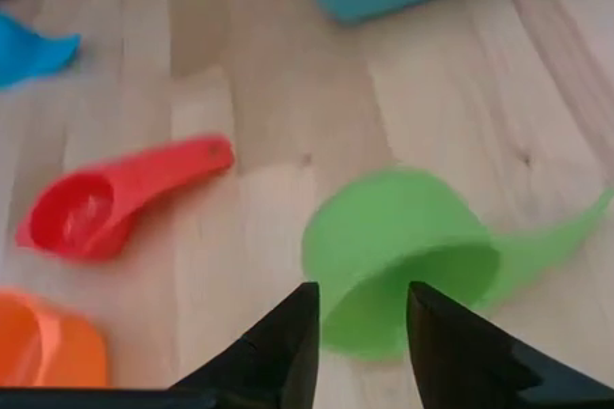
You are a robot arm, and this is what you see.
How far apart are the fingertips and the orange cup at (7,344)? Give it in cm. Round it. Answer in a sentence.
Measured at the fingertips, my distance to the orange cup at (7,344) is 24 cm.
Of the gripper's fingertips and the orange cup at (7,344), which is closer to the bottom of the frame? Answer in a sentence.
The orange cup at (7,344) is closer to the bottom edge than the gripper's fingertips.
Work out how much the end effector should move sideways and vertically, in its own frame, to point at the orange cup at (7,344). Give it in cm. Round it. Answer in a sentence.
The in-plane displacement from the gripper axis to the orange cup at (7,344) amounts to 19 cm to the left and 10 cm down.
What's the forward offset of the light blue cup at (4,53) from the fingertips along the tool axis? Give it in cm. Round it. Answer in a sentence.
The gripper's remaining advance to be level with the light blue cup at (4,53) is 31 cm.
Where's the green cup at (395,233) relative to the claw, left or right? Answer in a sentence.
To grasp the green cup at (395,233), the jaws have to slide right.
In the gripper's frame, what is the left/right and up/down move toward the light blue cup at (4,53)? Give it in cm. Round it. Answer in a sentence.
Aligning the claw with the light blue cup at (4,53) in the gripper's own frame takes 28 cm to the left and 6 cm up.
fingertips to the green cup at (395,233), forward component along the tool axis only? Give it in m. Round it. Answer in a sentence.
Projected onto the approach axis, the distance from the fingertips to the green cup at (395,233) comes to 0.04 m.
